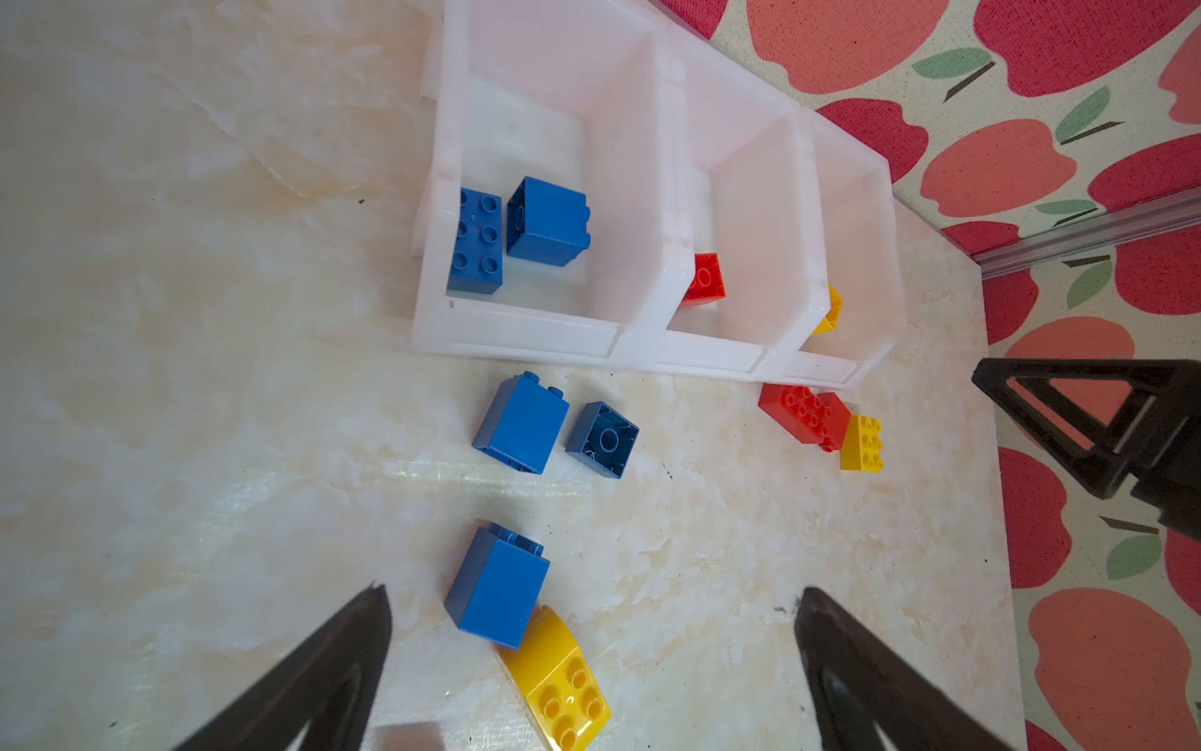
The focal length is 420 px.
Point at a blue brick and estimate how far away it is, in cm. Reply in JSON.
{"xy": [527, 413], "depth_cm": 21.2}
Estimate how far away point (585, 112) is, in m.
0.28
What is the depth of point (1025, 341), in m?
0.62
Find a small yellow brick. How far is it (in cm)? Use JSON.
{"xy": [861, 444], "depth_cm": 37.6}
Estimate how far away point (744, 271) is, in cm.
31.4
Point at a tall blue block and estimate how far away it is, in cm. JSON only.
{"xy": [477, 261], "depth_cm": 22.0}
